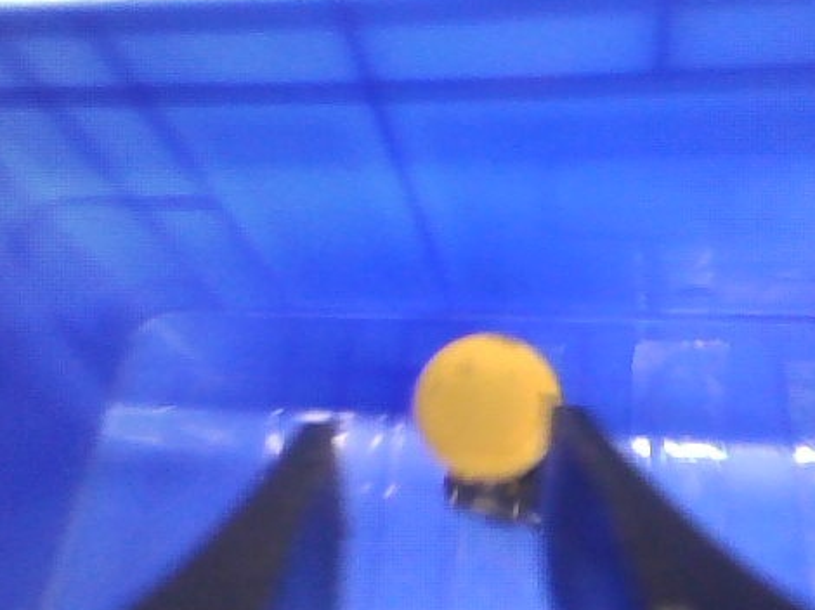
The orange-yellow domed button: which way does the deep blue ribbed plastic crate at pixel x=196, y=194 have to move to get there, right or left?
right
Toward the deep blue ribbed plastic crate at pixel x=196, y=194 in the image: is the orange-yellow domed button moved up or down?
up
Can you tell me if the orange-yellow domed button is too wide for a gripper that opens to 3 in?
no
